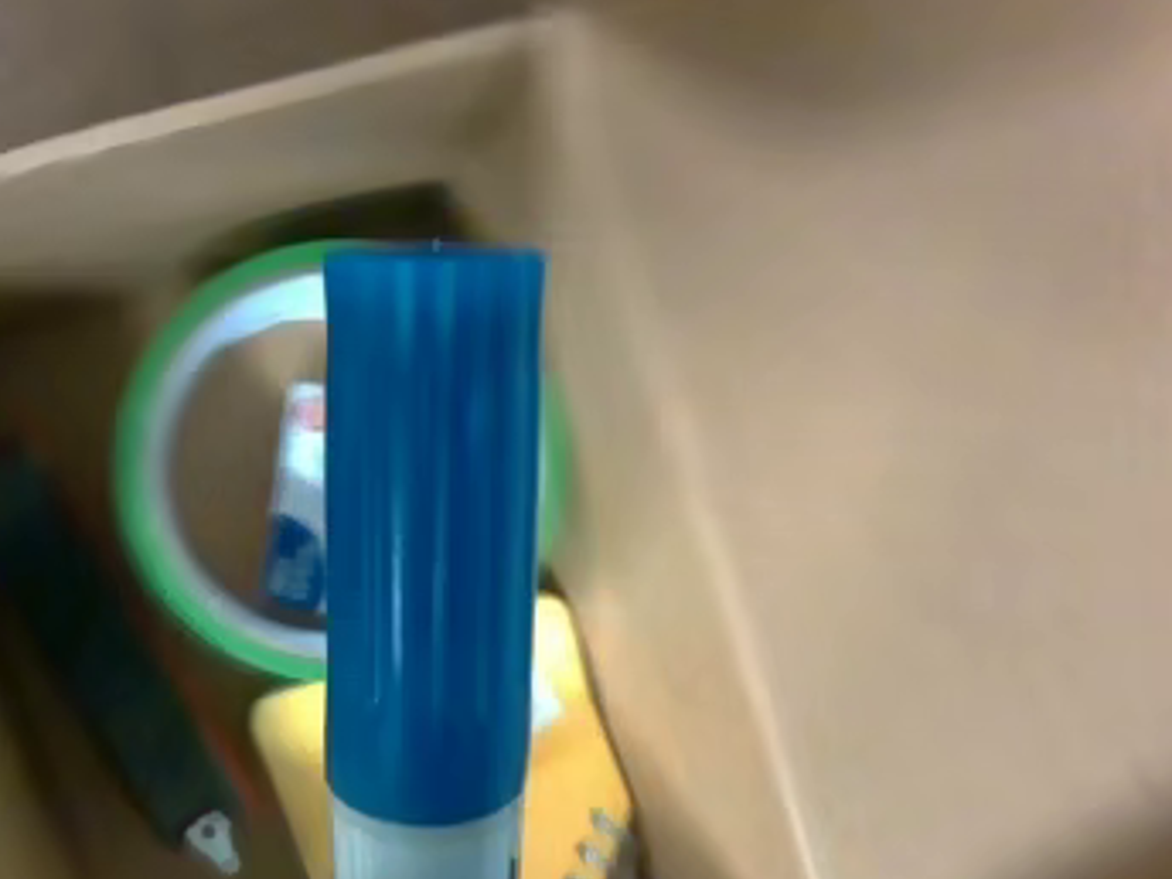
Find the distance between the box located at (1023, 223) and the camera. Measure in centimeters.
Looks like 19.9 cm.
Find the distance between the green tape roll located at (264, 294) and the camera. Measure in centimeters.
Looks like 22.2 cm.
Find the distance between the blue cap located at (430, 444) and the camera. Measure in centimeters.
Looks like 6.4 cm.
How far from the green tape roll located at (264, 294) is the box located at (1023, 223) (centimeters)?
Straight line: 14.3 cm.
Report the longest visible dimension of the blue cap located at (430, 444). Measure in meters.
0.036 m.
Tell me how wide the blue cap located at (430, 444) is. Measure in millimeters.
I'd estimate 13 mm.
